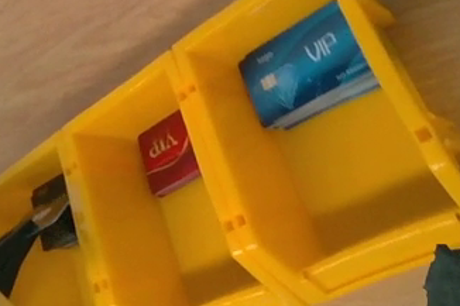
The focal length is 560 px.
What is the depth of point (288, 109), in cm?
36.7
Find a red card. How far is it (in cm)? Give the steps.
Pixel: (168, 157)
Endpoints: (156, 124), (177, 186)
Apparent size = √((177 - 156)² + (186 - 124)²) = 65 px
Real size ≈ 5.3 cm
Distance from the camera = focal length · real size / apparent size = 560 · 5.3 / 65 = 45.7 cm
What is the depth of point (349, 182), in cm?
35.6
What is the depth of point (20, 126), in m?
0.595
